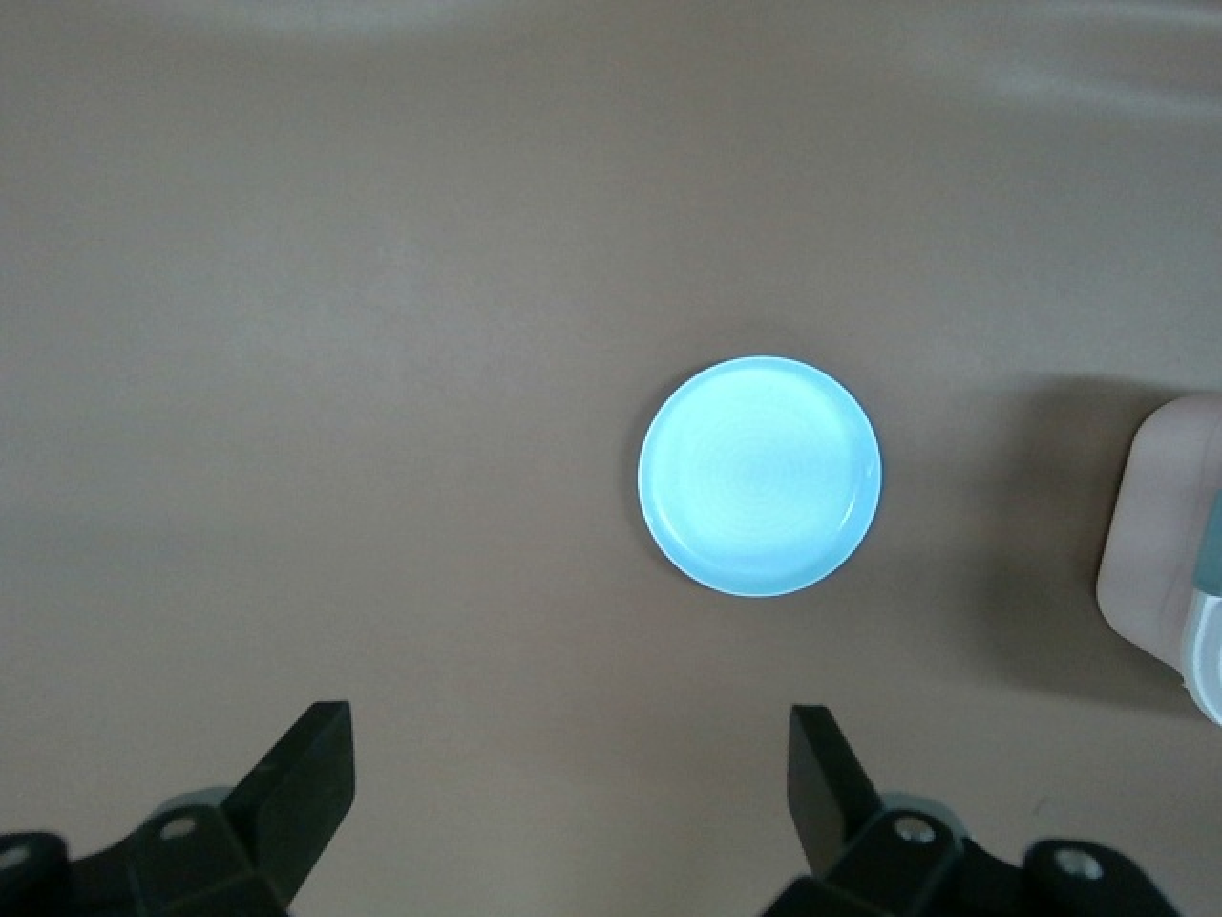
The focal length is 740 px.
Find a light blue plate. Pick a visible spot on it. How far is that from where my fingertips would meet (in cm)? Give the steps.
Where the fingertips would meet: at (570, 746), depth ≈ 16.4 cm
Light blue plate: at (760, 463), depth ≈ 58.0 cm
Ahead = object depth − fingertip depth = 58.0 − 16.4 = 41.6 cm
Right of the fingertips ≈ 12.3 cm
Down from the fingertips ≈ -6.5 cm
Distance = √(ahead² + right² + down²) = √(41.6² + 12.3² + (-6.5)²) = 43.9 cm
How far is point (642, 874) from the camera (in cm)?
62.1
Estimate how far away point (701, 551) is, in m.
0.587
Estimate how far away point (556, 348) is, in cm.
57.8
